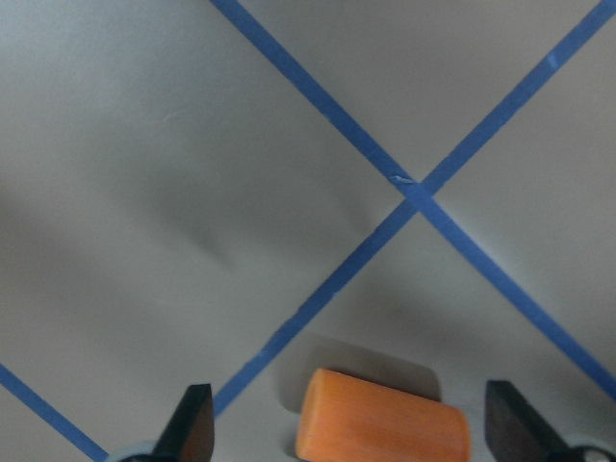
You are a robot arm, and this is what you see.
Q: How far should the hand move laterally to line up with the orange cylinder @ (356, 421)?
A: I'd say 1.0 centimetres right.
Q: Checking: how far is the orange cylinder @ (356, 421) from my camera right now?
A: Looks like 22.3 centimetres.
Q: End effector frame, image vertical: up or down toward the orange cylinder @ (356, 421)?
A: Shift down.
